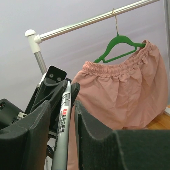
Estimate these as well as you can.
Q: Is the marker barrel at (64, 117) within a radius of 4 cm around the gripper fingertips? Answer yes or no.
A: Yes
